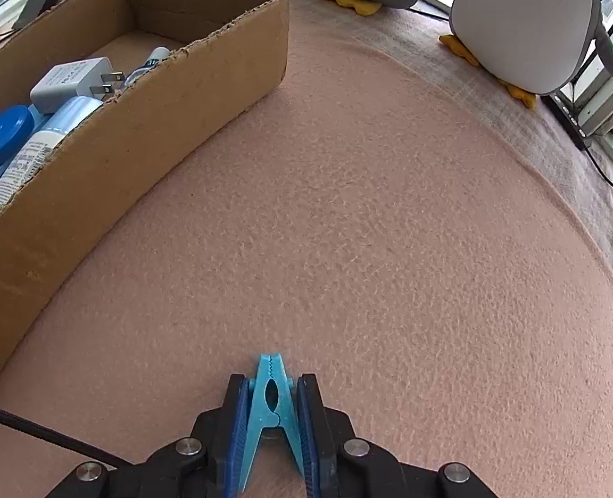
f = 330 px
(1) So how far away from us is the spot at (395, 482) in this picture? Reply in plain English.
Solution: Roughly 5.7 cm from the viewpoint.
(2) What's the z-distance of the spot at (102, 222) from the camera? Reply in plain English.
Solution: It's 12.4 cm away.
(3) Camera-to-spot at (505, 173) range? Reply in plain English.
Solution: Around 18.6 cm.
